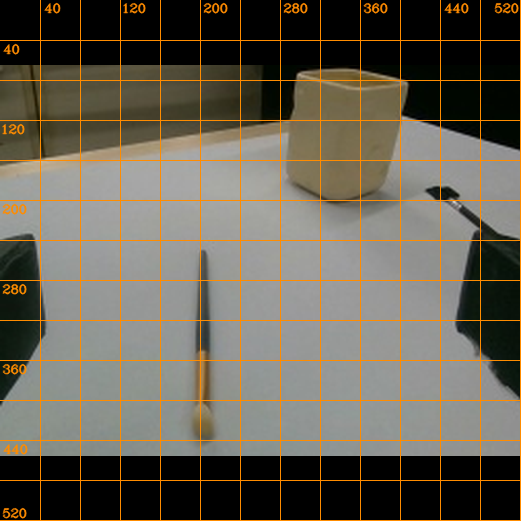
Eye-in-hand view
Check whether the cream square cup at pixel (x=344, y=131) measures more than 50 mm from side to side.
yes
